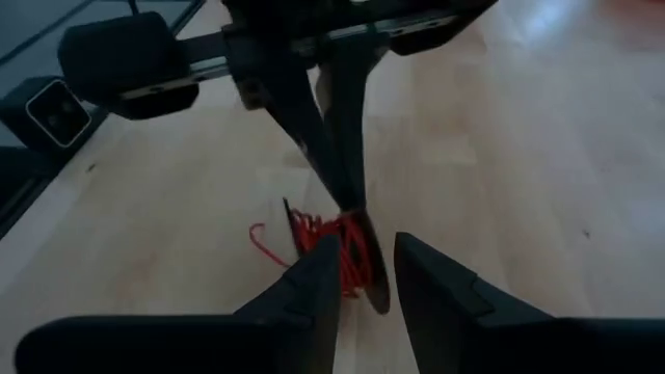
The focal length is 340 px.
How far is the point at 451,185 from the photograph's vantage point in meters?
0.247

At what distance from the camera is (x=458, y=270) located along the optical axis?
0.077 metres

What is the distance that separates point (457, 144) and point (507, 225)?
0.082 metres

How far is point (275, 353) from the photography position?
1.41 inches

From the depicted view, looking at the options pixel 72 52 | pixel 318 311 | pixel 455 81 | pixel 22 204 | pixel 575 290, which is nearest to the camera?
pixel 318 311

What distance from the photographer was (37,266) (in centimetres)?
21.3

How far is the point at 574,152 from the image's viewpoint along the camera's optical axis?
266mm

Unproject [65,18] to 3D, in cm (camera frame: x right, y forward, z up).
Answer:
(-182.7, 226.4, 116.1)

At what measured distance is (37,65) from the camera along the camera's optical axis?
73.16 inches

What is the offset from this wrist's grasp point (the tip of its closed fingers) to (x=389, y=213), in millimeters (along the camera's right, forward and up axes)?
(26, 123, 2)

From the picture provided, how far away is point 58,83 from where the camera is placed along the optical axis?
0.872 feet

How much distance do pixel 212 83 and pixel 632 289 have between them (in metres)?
0.373

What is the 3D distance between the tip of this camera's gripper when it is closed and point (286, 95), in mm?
73

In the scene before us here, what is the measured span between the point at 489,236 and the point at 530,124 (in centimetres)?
13.3

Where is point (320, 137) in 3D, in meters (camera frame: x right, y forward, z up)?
(-0.007, 0.146, 0.022)

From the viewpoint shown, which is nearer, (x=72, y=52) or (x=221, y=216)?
(x=72, y=52)

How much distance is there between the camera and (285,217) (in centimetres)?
23.3

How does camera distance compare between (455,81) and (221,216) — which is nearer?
(221,216)

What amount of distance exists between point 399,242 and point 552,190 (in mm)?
199

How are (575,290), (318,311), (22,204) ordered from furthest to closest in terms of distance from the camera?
(22,204), (575,290), (318,311)

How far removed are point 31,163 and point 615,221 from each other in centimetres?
43.9

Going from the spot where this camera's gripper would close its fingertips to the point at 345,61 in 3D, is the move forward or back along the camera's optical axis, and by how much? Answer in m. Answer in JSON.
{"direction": "forward", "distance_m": 0.036}

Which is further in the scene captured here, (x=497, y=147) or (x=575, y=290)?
(x=497, y=147)

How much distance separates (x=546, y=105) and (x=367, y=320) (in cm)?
26.0

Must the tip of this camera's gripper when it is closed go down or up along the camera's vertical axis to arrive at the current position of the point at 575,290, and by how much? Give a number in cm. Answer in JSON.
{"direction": "down", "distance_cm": 3.9}

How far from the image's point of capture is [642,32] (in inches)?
15.49

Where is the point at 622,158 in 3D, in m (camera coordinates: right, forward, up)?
(0.223, 0.260, 0.025)
